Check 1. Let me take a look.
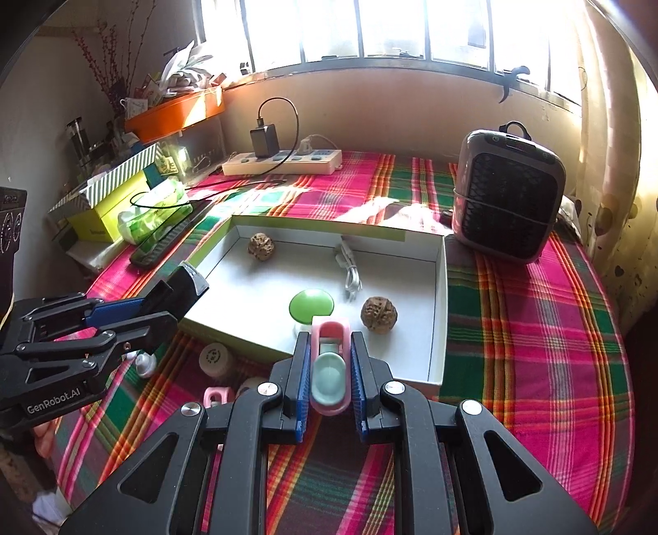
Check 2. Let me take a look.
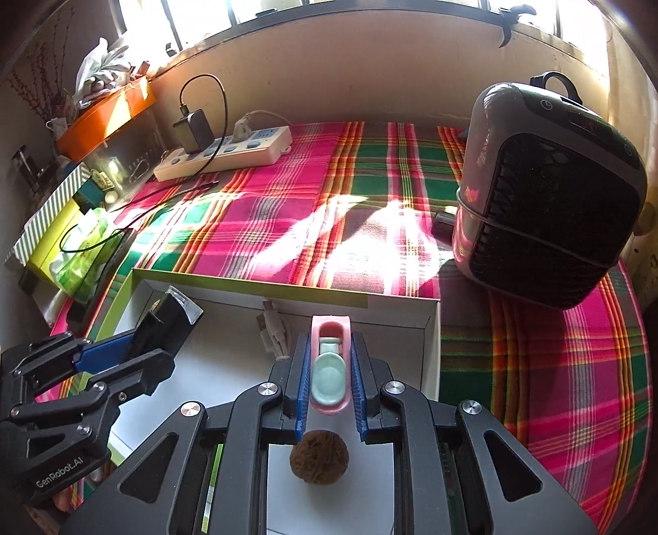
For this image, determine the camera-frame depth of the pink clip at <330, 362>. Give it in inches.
4.2
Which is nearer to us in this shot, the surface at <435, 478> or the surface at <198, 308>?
surface at <435, 478>
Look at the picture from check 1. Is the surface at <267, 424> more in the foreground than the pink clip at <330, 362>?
Yes
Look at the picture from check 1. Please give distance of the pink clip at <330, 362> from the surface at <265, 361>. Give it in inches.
3.6
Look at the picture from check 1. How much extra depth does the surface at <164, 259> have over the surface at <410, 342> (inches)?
4.6
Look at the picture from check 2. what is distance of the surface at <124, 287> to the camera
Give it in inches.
6.6
